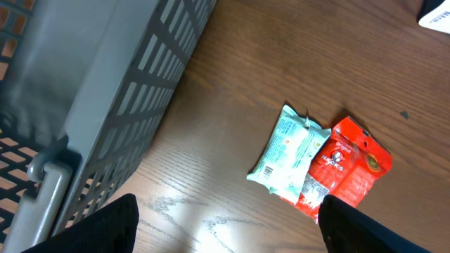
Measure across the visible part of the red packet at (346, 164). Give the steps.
Physical size ≈ 15.7 cm
Endpoints: (303, 211), (371, 138)
Apparent size = √((371 − 303)² + (211 − 138)²) = 100 px
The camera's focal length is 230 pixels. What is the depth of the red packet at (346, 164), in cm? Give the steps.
Distance from the camera = focal length × physical size ÷ apparent size = 230 × 15.7 ÷ 100 = 36.1 cm
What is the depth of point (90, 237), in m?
0.07
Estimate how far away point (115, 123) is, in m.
0.16
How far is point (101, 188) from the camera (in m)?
0.20
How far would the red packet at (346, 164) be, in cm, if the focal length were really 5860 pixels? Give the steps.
Distance from the camera = focal length × physical size ÷ apparent size = 5860 × 15.7 ÷ 100 = 920.0 cm
